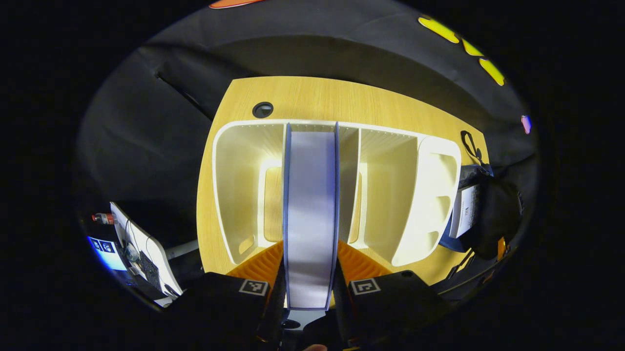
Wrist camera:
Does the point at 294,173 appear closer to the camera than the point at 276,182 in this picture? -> yes
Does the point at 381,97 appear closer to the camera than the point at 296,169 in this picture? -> no
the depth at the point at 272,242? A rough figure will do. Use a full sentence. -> As far as I can tell, the point at 272,242 is 32 centimeters from the camera.
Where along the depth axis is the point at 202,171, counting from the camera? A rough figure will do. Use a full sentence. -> The distance between the lens and the point at 202,171 is 32 centimeters.
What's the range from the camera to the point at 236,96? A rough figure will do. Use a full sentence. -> The point at 236,96 is at a depth of 35 centimeters.
